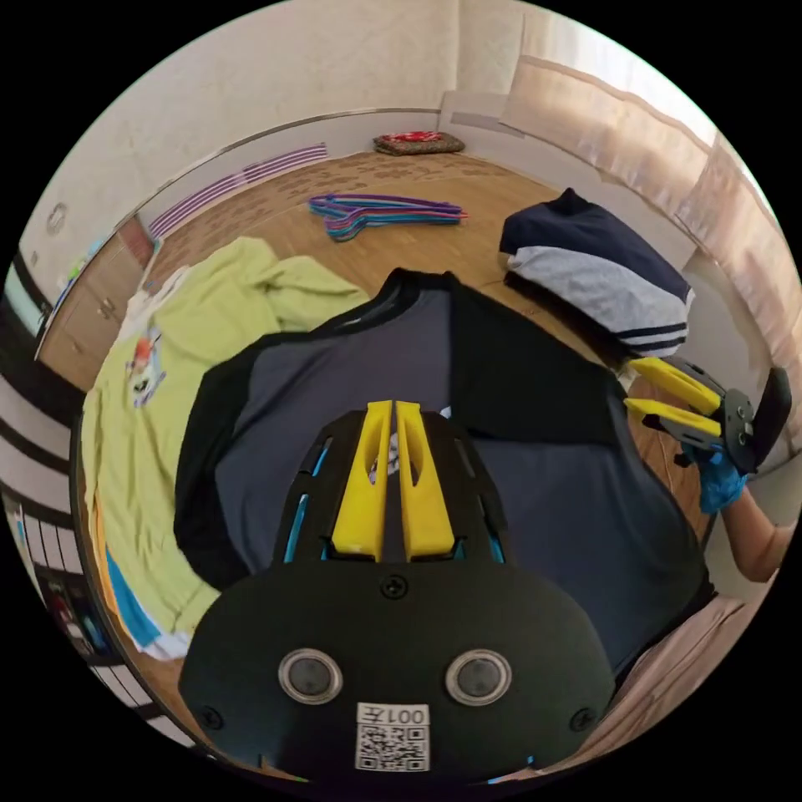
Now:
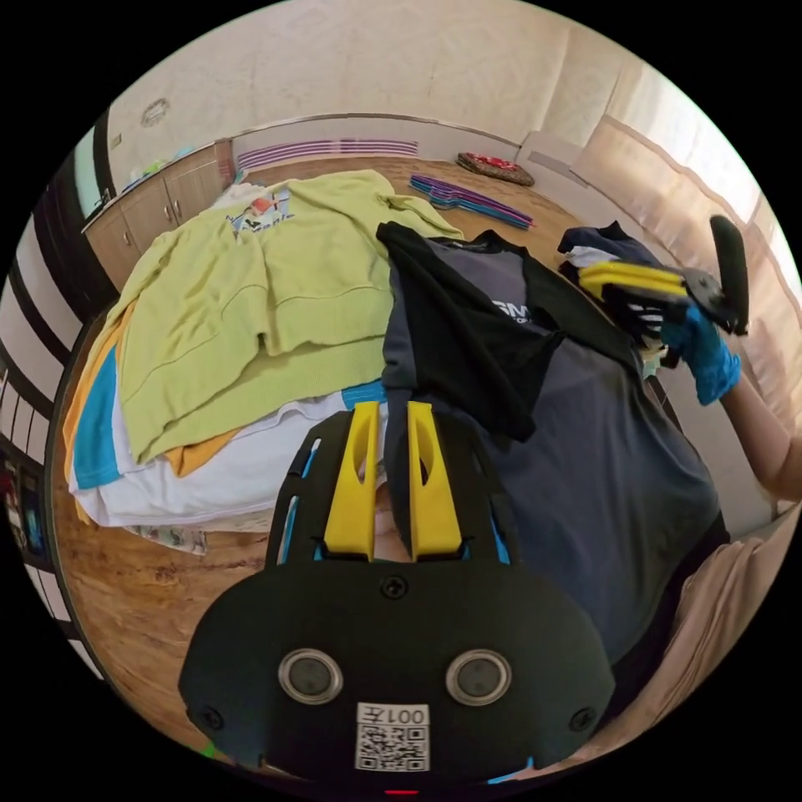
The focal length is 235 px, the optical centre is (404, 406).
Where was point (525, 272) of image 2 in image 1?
[450, 332]
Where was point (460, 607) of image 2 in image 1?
on the gripper
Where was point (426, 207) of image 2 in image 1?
[310, 271]
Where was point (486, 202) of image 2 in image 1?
[401, 206]
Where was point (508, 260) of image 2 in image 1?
[428, 311]
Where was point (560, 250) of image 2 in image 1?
[504, 249]
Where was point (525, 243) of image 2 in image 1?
[457, 252]
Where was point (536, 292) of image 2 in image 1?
[464, 375]
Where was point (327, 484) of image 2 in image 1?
on the gripper
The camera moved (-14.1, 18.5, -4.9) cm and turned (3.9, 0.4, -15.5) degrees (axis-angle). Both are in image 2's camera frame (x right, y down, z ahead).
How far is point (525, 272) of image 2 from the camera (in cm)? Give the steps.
In image 1: (450, 332)
Lens distortion: too large to triangulate
Depth by eye ~ 35.8 cm
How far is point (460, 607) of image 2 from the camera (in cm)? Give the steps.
In image 1: it moves with the camera, so can't triangulate
Depth by eye ~ 4.1 cm
